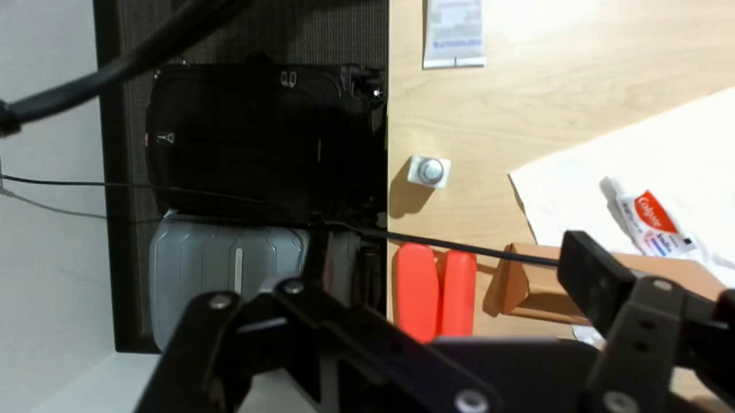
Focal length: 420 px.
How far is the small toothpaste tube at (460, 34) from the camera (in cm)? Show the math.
Real size ≈ 5.0 cm
Opposite edges: (426, 34), (483, 34)
Size in pixels = 483 - 426 = 57 px
Depth = focal length × real size / size in pixels = 420 × 5.0 / 57 = 36.8 cm
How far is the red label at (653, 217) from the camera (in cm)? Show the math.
Real size ≈ 3.8 cm
Opposite edges: (640, 196), (663, 231)
Size in pixels = √((663 - 640)² + (231 - 196)²) = 42 px
Depth = focal length × real size / size in pixels = 420 × 3.8 / 42 = 38.0 cm
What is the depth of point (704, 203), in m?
0.37
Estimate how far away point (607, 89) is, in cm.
36.8
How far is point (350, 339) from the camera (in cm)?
8.8
